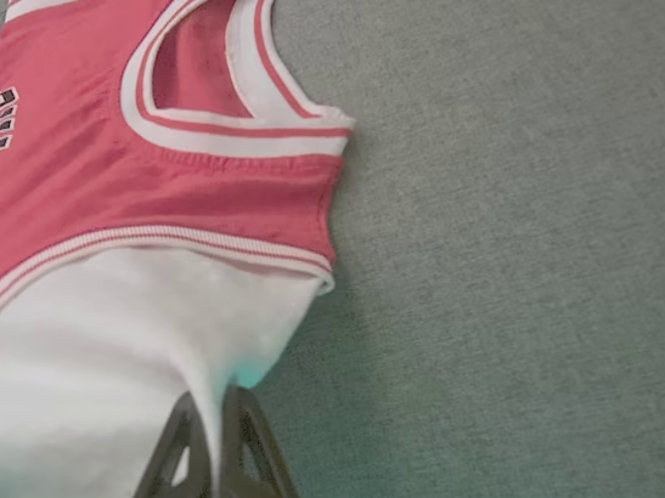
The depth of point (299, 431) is 18.0 centimetres.
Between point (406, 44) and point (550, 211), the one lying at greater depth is point (406, 44).
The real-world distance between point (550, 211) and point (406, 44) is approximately 10.1 centimetres.
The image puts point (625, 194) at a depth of 20.3 centimetres.
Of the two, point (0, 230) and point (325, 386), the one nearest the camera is point (325, 386).
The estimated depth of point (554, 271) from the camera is 19.2 centimetres.
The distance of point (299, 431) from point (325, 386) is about 1.6 centimetres.
